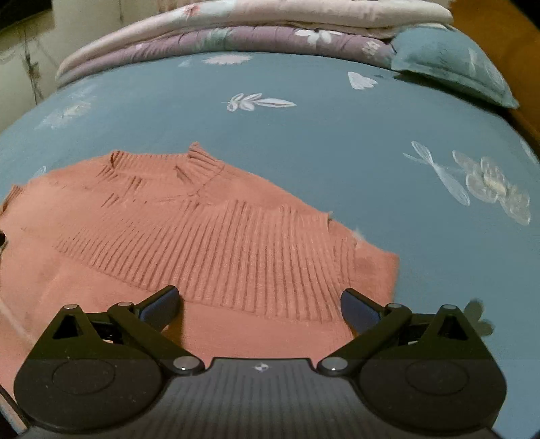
Distance of the spot at x=304, y=238 from the lens, in millimetres?
178 mm

Judging from the image, how far is the spot at x=304, y=238 from the spot at x=430, y=292, in millimetres?
110 mm

Which is the closer of the two, the spot at x=430, y=292 or the spot at x=377, y=48?
the spot at x=430, y=292

